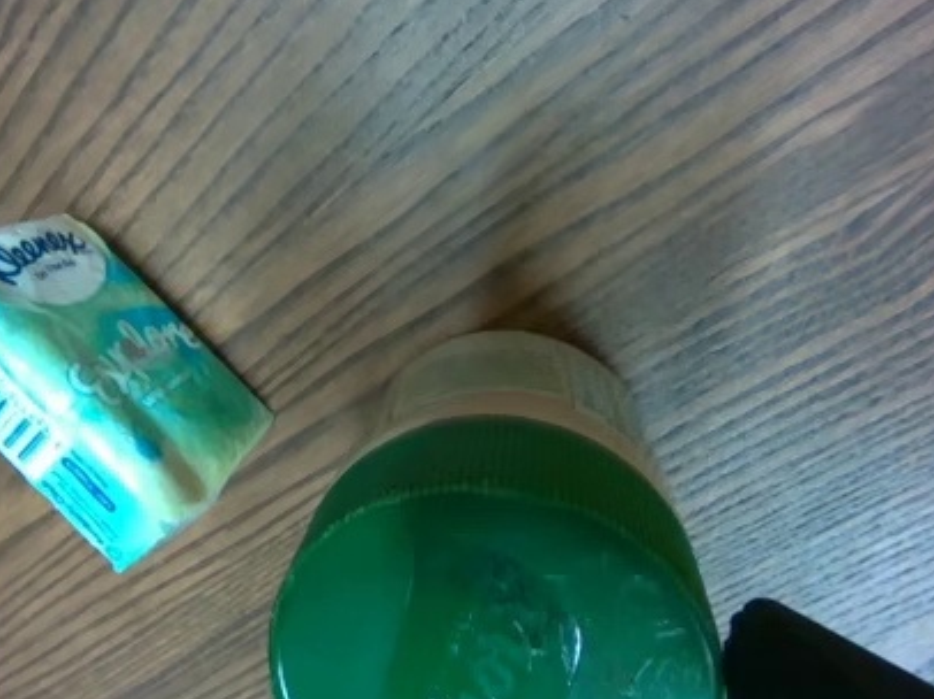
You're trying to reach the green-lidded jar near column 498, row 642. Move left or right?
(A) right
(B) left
A
